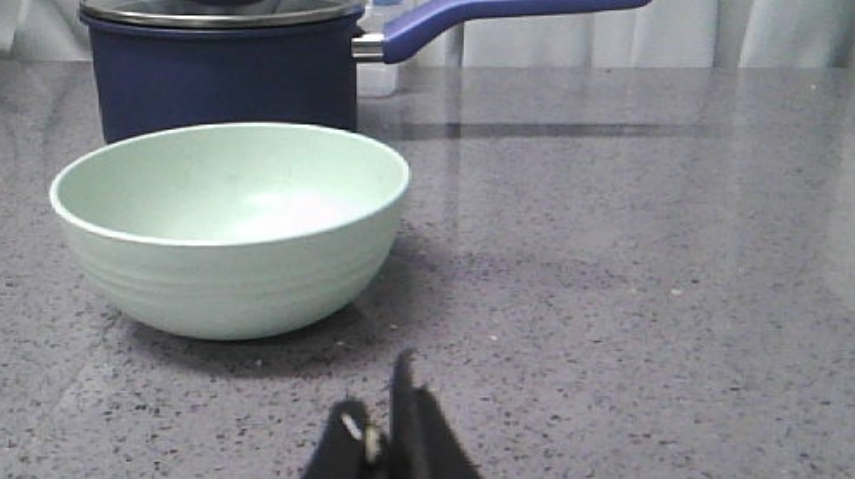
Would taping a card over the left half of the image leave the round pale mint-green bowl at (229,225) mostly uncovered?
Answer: No
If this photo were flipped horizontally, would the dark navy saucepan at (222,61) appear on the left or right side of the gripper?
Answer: Right
